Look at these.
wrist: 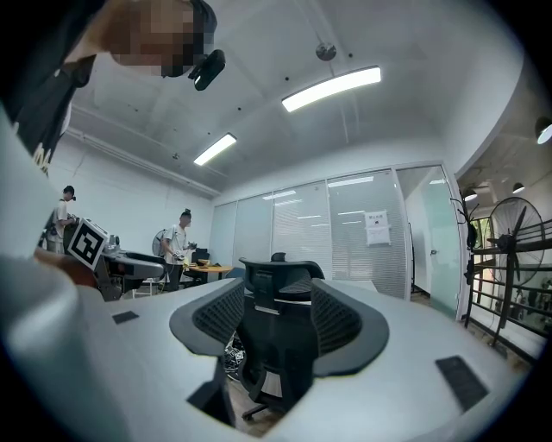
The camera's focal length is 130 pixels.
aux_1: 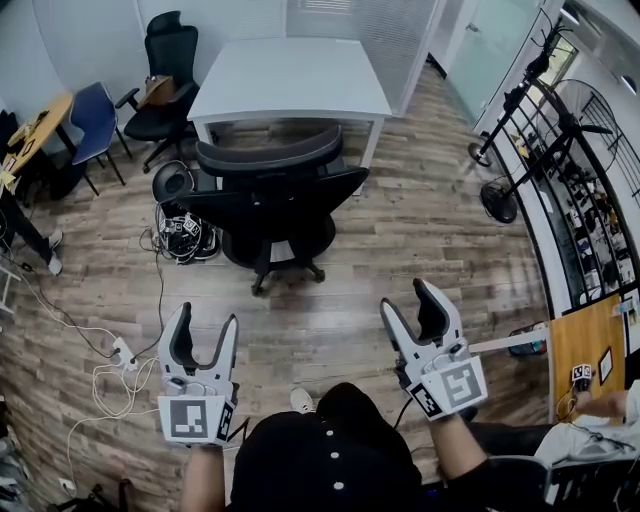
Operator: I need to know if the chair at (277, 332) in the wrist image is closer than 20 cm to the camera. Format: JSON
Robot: {"answer": false}
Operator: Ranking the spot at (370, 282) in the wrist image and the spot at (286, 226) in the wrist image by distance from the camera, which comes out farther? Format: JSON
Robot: {"answer": "spot at (286, 226) in the wrist image"}
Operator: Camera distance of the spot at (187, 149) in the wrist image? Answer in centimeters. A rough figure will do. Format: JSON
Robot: {"answer_cm": 281}
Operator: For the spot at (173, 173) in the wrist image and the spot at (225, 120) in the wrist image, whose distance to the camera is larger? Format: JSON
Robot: {"answer": "spot at (173, 173) in the wrist image"}
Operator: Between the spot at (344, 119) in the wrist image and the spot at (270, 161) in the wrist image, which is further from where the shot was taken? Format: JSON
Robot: {"answer": "spot at (270, 161) in the wrist image"}
